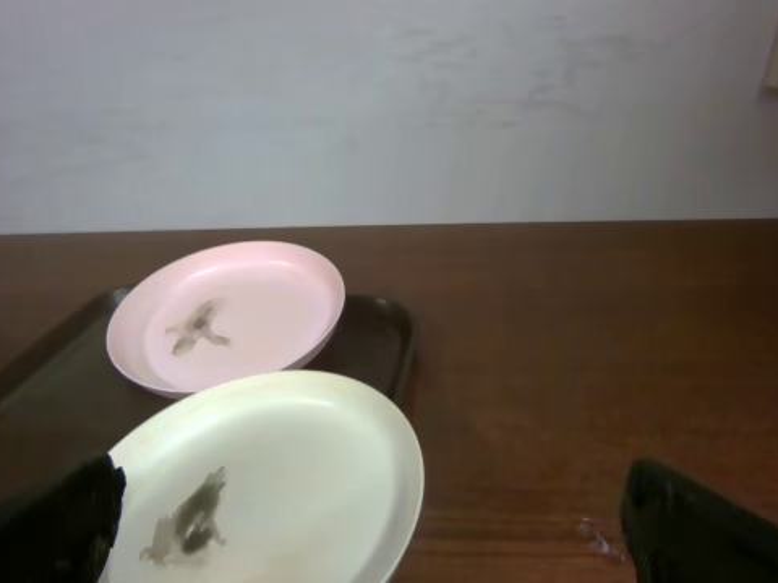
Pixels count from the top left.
[INFO] end effector lateral offset to the plate at (227, 318): Left 121mm.
[INFO] depth of the plate at (227, 318): 447mm.
